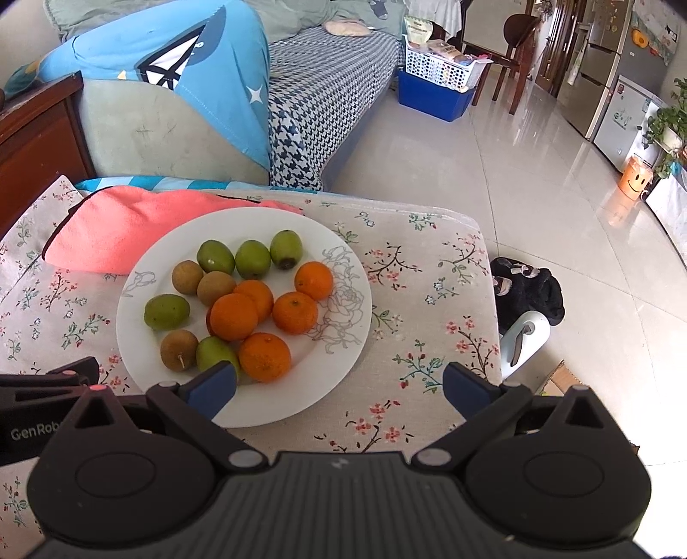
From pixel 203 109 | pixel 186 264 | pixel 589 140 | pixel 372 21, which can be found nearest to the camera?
pixel 186 264

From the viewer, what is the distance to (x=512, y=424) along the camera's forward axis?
0.069 m

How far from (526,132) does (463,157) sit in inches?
36.02

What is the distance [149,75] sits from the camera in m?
0.271

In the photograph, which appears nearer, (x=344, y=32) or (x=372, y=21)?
(x=344, y=32)

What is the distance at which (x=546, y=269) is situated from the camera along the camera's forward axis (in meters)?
0.654

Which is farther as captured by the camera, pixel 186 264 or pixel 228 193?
pixel 228 193

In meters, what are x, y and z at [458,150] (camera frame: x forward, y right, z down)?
(1.233, 0.522, -0.606)

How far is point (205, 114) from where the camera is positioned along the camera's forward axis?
0.307 meters

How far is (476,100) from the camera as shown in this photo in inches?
67.21

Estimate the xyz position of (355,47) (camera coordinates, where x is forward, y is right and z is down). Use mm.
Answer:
(906, 60, -862)

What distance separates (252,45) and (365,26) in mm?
1365

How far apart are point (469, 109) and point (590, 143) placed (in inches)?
54.57

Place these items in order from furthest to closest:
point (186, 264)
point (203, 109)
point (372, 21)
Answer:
point (372, 21)
point (203, 109)
point (186, 264)

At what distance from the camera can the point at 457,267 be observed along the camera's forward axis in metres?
0.299

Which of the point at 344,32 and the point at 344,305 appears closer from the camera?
the point at 344,305

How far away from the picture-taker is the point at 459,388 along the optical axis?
0.110 meters

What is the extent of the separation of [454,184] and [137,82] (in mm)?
1007

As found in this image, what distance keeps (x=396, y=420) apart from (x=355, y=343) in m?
0.061

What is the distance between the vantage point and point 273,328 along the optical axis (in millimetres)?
233

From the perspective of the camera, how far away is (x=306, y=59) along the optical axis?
71.4cm

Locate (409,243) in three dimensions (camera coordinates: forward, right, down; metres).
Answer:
(0.318, 0.072, -0.047)

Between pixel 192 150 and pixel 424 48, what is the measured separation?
1462 millimetres
